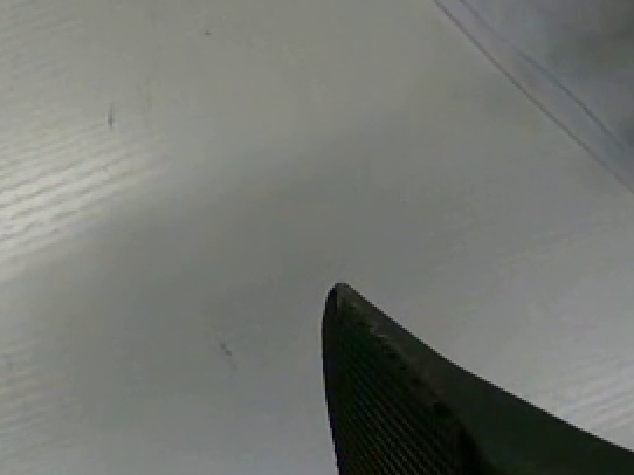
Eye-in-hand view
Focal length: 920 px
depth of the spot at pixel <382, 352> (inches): 4.5
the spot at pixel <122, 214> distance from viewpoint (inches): 13.8
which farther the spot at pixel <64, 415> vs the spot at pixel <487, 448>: spot at pixel <64, 415>
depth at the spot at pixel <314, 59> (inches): 14.4
